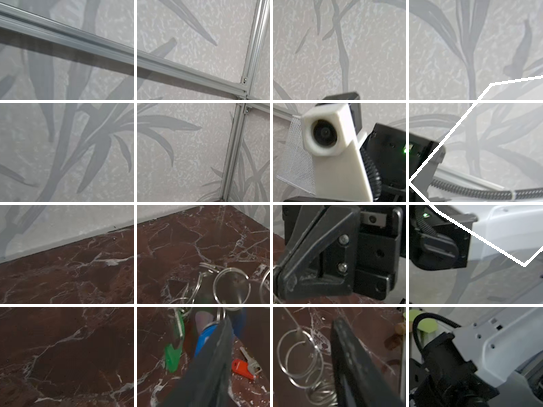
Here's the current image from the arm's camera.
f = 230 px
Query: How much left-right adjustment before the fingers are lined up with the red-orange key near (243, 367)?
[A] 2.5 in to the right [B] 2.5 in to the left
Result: [B]
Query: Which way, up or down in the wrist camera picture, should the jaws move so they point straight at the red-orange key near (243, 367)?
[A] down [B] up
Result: [A]
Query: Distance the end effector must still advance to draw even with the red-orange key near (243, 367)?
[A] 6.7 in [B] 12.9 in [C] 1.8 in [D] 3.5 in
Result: [A]
